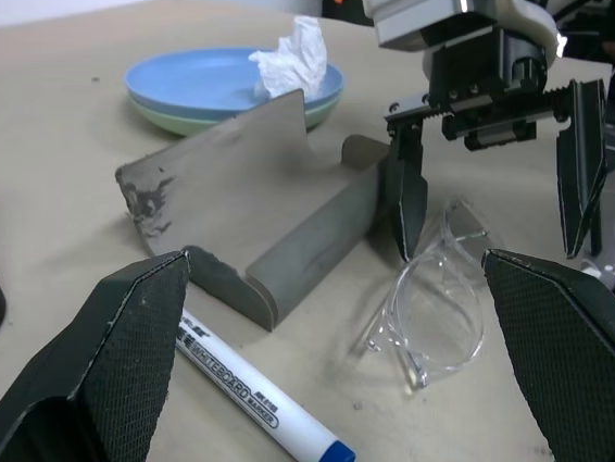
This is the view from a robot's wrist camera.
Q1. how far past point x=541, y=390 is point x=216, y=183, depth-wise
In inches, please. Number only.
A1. 6.1

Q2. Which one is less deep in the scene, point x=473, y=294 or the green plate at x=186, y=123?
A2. point x=473, y=294

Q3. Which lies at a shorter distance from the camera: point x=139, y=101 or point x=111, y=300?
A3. point x=111, y=300

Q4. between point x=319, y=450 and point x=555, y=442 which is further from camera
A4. point x=319, y=450

